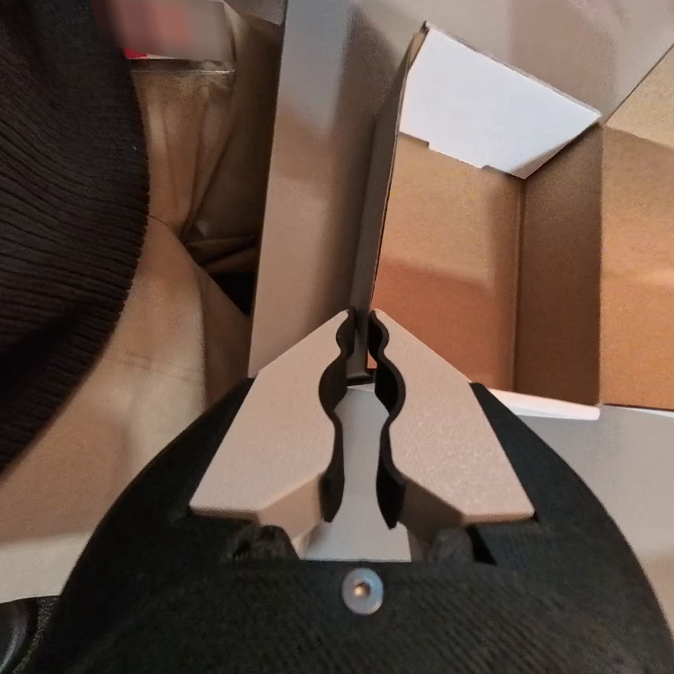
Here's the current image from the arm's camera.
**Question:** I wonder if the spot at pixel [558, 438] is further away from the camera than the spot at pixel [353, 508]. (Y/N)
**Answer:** Y

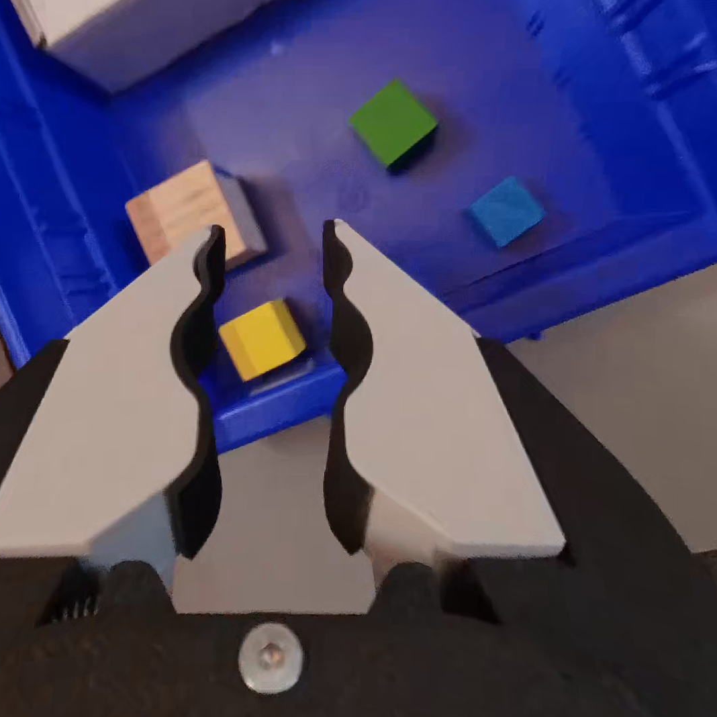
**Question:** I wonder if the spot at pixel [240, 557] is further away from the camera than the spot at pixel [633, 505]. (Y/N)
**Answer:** Y

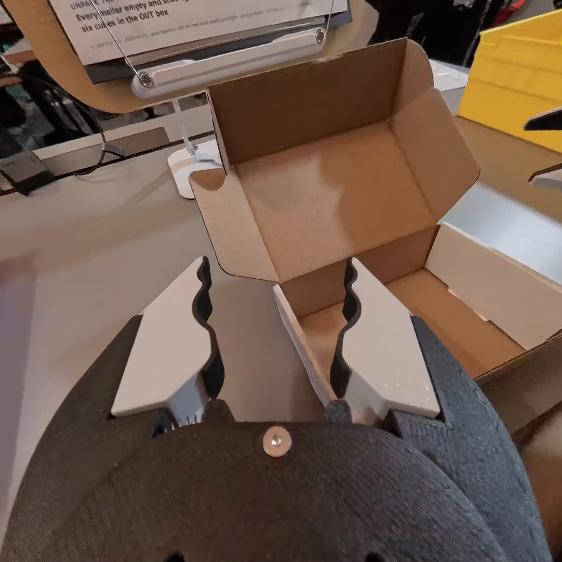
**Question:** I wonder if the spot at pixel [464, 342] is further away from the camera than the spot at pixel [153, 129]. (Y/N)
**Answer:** N

